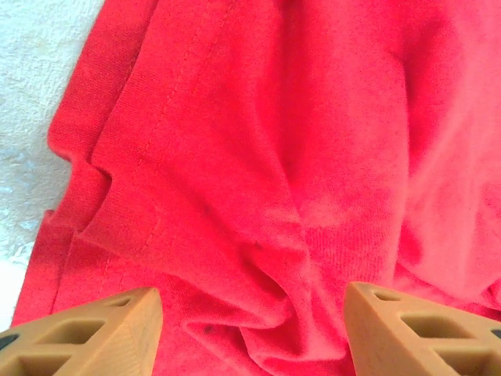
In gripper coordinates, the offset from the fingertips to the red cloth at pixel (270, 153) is 7 mm right, 35 mm up and 33 mm forward.
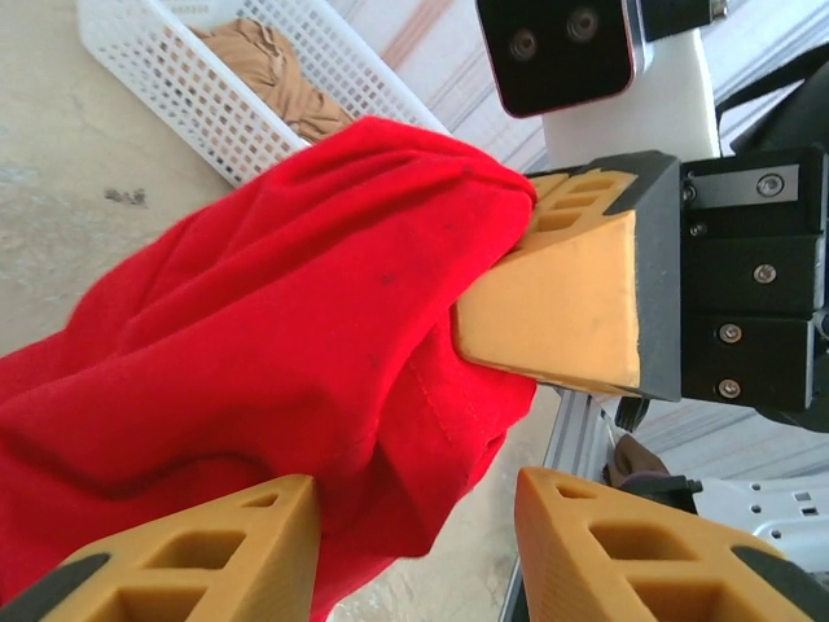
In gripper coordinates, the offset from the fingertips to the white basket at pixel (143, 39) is 206 mm left, 88 mm up and 360 mm forward.
